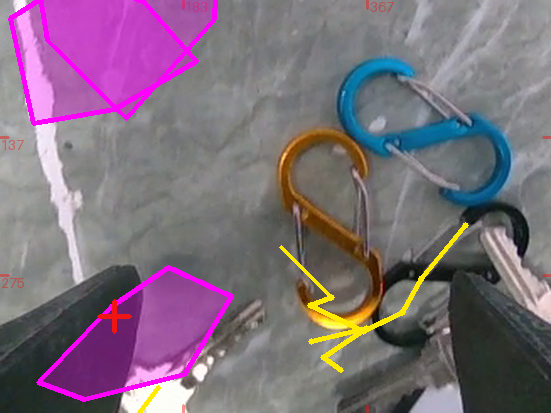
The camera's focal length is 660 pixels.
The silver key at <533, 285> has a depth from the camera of 17.9 cm.
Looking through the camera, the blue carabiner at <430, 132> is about 16.4 cm away.
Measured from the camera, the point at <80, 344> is 11.8 cm away.
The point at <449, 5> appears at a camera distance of 16.3 cm.
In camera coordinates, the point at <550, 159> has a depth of 17.7 cm.
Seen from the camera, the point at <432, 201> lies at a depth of 17.5 cm.
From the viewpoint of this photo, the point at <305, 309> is 17.1 cm away.
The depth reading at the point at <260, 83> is 16.1 cm.
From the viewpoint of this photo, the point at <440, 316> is 18.0 cm away.
